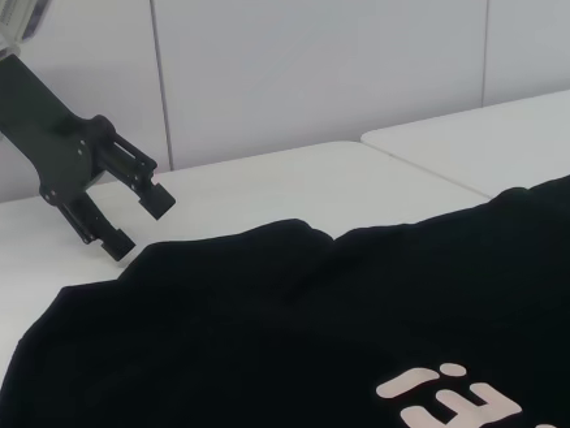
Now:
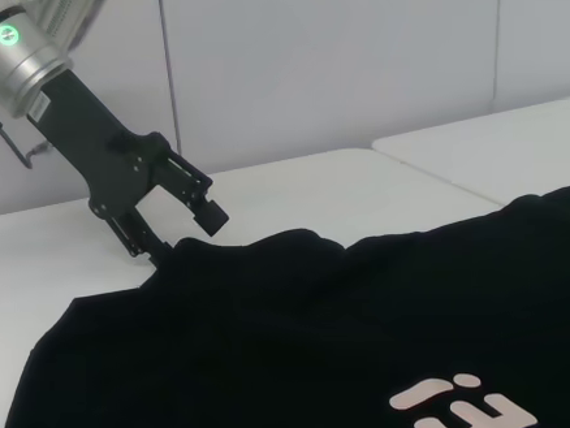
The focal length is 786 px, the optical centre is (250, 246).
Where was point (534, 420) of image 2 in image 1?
[518, 409]
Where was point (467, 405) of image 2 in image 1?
[453, 393]
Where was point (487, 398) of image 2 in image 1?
[472, 387]
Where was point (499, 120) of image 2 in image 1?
[488, 113]
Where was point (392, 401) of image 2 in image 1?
[378, 390]
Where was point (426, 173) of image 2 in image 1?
[415, 166]
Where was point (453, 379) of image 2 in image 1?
[439, 368]
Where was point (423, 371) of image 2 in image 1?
[411, 360]
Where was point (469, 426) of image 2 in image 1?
[454, 414]
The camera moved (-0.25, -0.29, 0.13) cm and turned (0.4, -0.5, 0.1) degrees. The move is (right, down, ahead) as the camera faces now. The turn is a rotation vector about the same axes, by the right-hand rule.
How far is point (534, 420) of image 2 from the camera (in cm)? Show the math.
In image 1: (518, 409)
Lens distortion: small
Corrected for the turn = (518, 409) rotated by (-0.4, 0.5, -0.1) degrees = (526, 415)
Disparity in x = 526 - 534 = -8 px, too small to triangulate
Depth ≈ 38.9 cm
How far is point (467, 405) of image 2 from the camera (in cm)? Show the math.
In image 1: (453, 393)
Lens distortion: small
Corrected for the turn = (453, 393) rotated by (-0.4, 0.5, -0.1) degrees = (461, 399)
Disparity in x = 461 - 467 = -6 px, too small to triangulate
Depth ≈ 40.5 cm
